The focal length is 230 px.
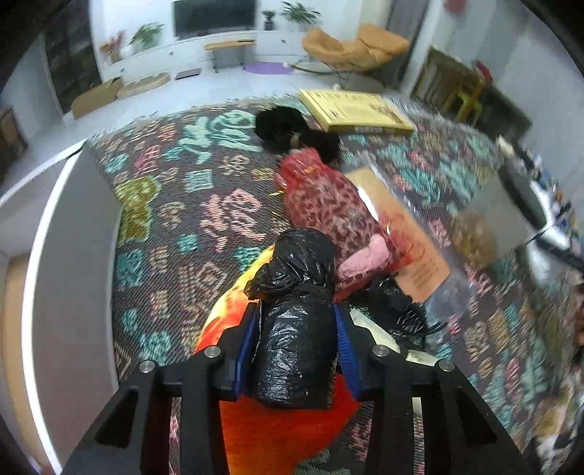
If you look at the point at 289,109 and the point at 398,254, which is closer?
the point at 398,254

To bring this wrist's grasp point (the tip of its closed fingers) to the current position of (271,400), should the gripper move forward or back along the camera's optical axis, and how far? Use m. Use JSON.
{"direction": "back", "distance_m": 0.055}

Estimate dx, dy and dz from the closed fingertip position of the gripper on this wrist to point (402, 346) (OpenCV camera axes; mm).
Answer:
(79, 36, 12)

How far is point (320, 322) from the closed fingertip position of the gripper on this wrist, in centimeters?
3.0

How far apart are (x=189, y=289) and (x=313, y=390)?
0.138 metres

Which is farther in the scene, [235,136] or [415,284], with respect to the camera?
[235,136]

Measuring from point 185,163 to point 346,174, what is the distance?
0.196 m

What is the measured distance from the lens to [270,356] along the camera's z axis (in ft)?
0.289

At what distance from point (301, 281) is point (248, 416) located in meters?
0.084

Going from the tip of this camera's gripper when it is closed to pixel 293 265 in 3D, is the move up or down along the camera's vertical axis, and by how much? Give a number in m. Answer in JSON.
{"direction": "up", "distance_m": 0.027}

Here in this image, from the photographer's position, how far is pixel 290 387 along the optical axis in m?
0.080

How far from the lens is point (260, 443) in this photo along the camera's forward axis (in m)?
0.093

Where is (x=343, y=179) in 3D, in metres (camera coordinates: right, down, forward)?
(0.041, -0.062, 0.183)

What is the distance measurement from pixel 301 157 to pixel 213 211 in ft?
0.334

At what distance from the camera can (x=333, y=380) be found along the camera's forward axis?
3.71 inches

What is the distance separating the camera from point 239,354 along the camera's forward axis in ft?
0.251

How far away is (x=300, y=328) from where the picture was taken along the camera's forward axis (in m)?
0.098

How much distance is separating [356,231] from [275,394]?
129 millimetres

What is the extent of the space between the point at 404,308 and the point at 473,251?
0.145 metres

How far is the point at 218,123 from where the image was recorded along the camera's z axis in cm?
28.8

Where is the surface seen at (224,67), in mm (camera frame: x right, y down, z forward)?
(-732, -1897, 1650)

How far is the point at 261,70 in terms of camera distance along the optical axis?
1590 mm

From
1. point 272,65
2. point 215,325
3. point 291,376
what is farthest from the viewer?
point 272,65

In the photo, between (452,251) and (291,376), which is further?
(452,251)

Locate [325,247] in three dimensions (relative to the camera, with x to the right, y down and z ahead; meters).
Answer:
(0.019, -0.003, 0.142)

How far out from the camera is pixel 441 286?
0.203 m

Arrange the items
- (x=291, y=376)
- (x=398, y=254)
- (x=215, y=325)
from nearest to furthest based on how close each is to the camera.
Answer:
1. (x=291, y=376)
2. (x=215, y=325)
3. (x=398, y=254)
